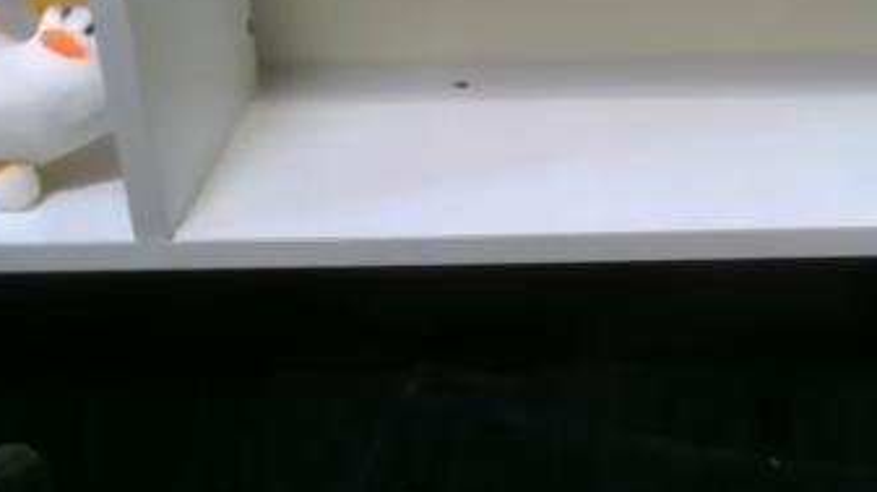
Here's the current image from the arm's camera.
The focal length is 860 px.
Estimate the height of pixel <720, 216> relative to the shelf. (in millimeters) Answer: 0
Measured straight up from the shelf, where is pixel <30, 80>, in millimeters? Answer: 51
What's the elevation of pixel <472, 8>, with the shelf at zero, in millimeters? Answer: 30
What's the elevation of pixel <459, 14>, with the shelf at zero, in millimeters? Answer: 27
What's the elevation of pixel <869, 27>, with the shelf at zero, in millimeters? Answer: 17
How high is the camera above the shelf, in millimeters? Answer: 160
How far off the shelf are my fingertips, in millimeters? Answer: 86
